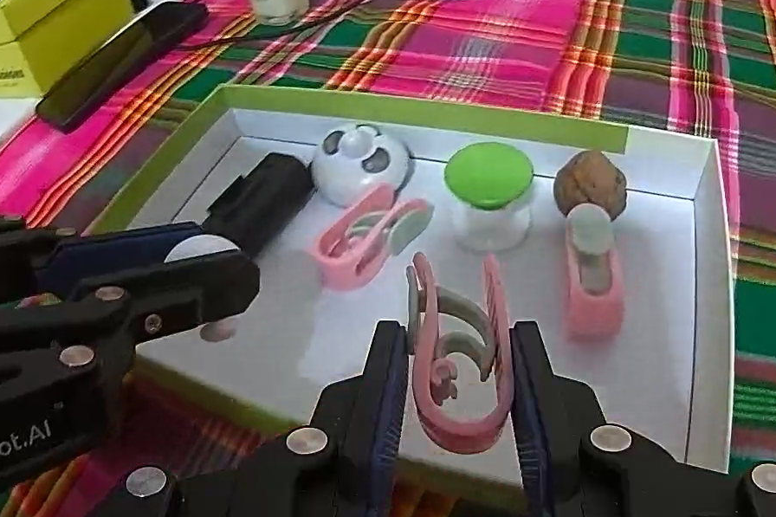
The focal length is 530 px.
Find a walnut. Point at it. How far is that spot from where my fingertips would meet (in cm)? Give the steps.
Where the fingertips would meet: pixel (455, 351), depth ≈ 12.9 cm
Walnut: pixel (591, 184), depth ≈ 19.7 cm
Forward = object depth - fingertip depth = 19.7 - 12.9 = 6.8 cm
Right of the fingertips ≈ 5.2 cm
Down from the fingertips ≈ -4.4 cm
Distance = sqrt(forward^2 + right^2 + down^2) = sqrt(6.8^2 + 5.2^2 + (-4.4)^2) = 9.6 cm
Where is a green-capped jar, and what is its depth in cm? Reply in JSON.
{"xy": [490, 196], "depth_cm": 19.0}
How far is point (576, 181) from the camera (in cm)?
20.0
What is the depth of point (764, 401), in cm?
15.3
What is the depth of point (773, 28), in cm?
33.5
